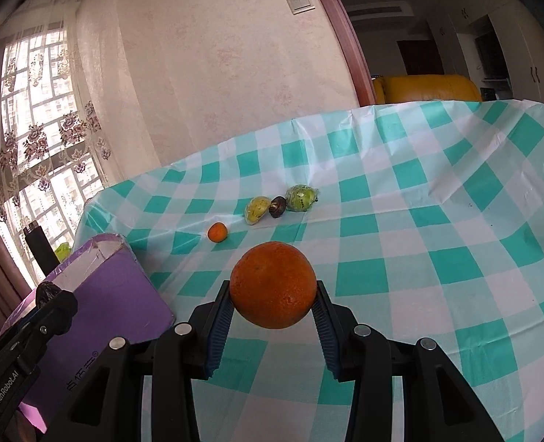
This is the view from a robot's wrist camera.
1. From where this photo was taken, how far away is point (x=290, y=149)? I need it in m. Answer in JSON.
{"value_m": 0.486}
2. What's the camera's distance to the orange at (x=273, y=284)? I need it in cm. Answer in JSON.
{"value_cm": 9.6}
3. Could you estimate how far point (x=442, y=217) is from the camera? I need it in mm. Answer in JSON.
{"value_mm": 267}
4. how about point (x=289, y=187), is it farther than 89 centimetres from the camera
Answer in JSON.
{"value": false}
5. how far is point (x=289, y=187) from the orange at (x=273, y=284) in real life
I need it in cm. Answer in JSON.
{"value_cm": 40.9}
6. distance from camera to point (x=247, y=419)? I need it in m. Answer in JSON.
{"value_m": 0.125}
